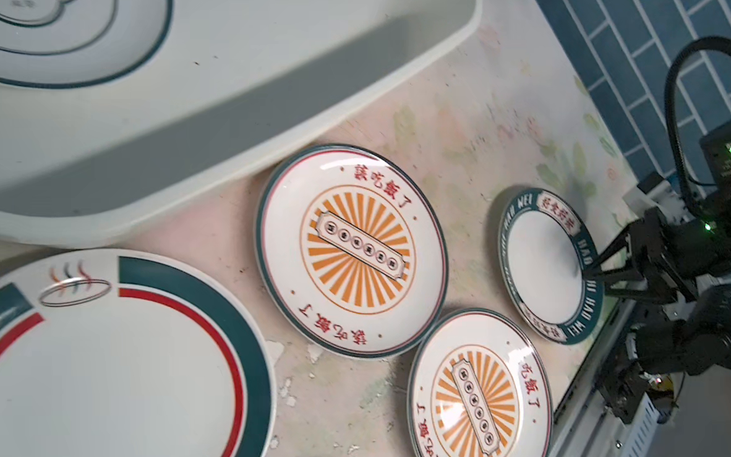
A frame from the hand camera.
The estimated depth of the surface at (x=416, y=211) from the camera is 16 in.
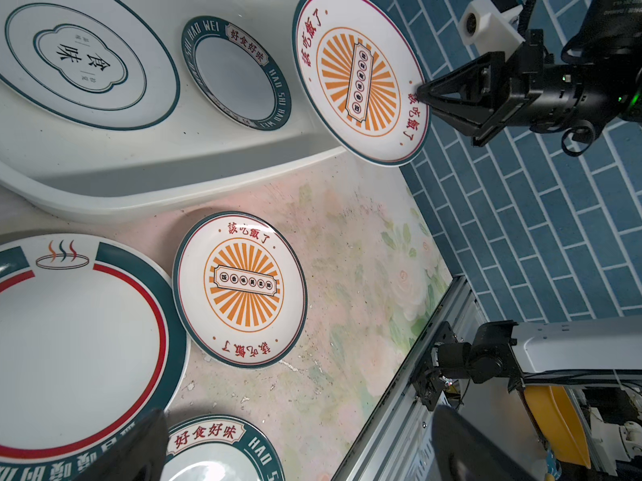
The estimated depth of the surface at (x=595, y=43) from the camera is 12 in.
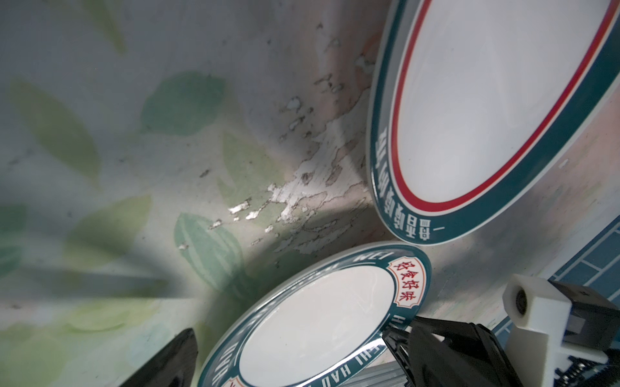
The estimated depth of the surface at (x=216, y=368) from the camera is 5 in.
